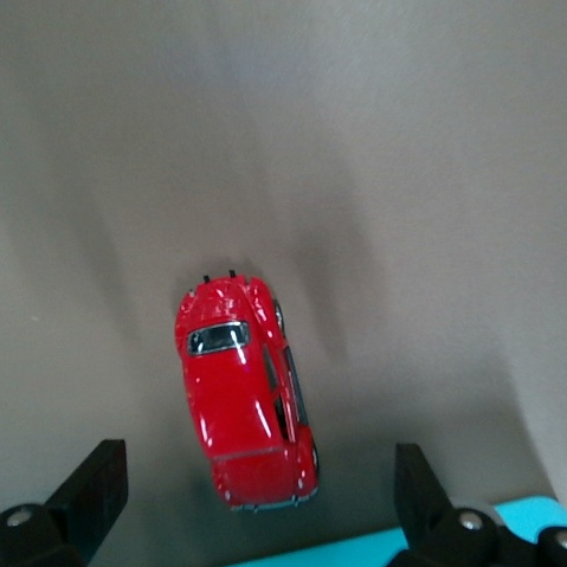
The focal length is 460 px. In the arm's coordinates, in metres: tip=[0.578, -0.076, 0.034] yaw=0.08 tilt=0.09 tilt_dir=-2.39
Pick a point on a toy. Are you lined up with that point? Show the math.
Toy: pixel (245, 391)
Going straight down, the gripper lands at: (269, 433)
Gap right in the picture ~ -0.009 m
Gap up in the picture ~ 0.018 m
Picture right, in the arm's axes = (cos(yaw), sin(yaw)) = (cos(0.08), sin(0.08)) = (0.997, 0.080)
Picture up, in the arm's axes = (-sin(yaw), cos(yaw)) = (-0.080, 0.997)
Move = gap right * picture right + gap up * picture up = -0.009 * (0.997, 0.080) + 0.018 * (-0.080, 0.997) = (-0.010, 0.017) m
Goal = tip + move = (0.578, -0.076) + (-0.010, 0.017) = (0.568, -0.059) m
Distance to move = sqrt((-0.010)**2 + 0.017**2) = 0.01972 m
Lined up (within 0.02 m)? 0.01972 < 0.02, so yes
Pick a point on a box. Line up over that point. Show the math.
Box: pixel (534, 514)
Going straight down, the gripper lands at: (269, 433)
Gap right in the picture ~ 0.110 m
Gap up in the picture ~ -0.043 m
Picture right, in the arm's axes = (cos(yaw), sin(yaw)) = (cos(0.08), sin(0.08)) = (0.997, 0.080)
Picture up, in the arm's axes = (-sin(yaw), cos(yaw)) = (-0.080, 0.997)
Move = gap right * picture right + gap up * picture up = 0.110 * (0.997, 0.080) + (-0.043) * (-0.080, 0.997) = (0.113, -0.034) m
Goal = tip + move = (0.578, -0.076) + (0.113, -0.034) = (0.691, -0.110) m
Distance to move = sqrt(0.113**2 + (-0.034)**2) = 0.118 m
Lined up already (within 0.02 m)? 0.118 >= 0.02, so no
